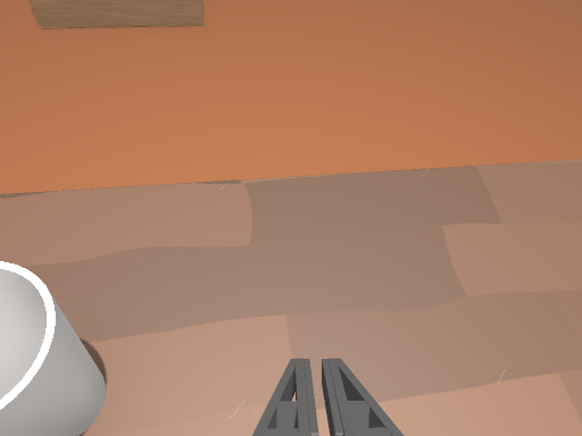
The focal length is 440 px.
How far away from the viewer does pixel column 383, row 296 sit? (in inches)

11.8 in

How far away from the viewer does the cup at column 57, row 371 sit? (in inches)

7.0 in

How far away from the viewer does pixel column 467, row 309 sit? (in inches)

11.7 in

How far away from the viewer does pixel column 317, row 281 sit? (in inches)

11.9 in

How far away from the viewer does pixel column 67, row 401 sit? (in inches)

7.8 in

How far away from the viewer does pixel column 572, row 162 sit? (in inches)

14.9 in

